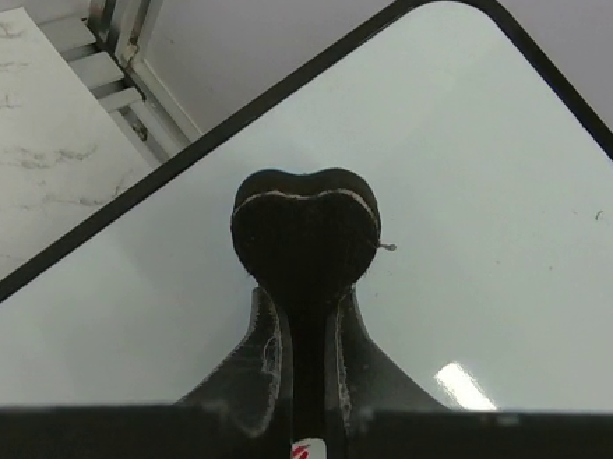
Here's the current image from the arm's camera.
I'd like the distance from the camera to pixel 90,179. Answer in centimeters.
29.2 cm.
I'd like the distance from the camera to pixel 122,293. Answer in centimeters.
16.5 cm.
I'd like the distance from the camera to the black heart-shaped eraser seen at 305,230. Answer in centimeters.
12.4 cm.
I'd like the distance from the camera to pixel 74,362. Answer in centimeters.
16.2 cm.
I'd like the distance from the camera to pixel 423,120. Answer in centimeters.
17.0 cm.
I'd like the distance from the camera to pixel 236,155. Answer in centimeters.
17.2 cm.
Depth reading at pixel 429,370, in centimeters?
16.0 cm.
